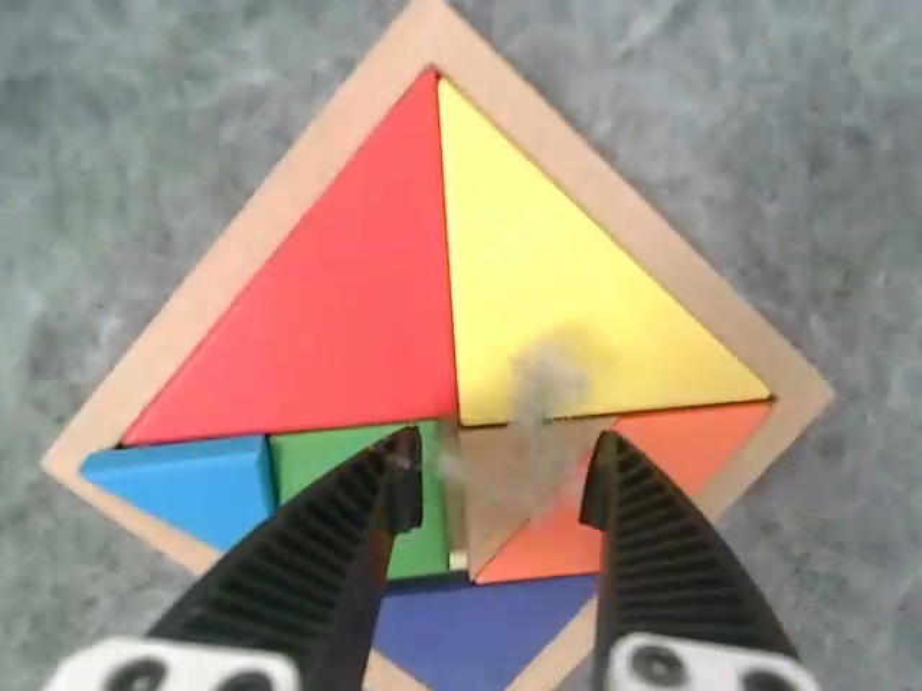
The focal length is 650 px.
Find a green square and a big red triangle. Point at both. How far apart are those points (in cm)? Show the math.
Green square: at (306, 454), depth ≈ 13.9 cm
Big red triangle: at (334, 339), depth ≈ 13.4 cm
Gap in the image plane ≈ 2.6 cm
Depth gap = 13.9 - 13.4 = 0.5 cm
Straight-line distance = √(gap in the image plane² + depth gap²) = √(2.6² + 0.5²) = 2.6 cm
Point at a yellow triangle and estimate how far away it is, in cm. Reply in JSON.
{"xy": [539, 274], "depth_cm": 13.4}
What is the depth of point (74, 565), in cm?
14.6
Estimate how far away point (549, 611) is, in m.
0.151
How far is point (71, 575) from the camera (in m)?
0.146
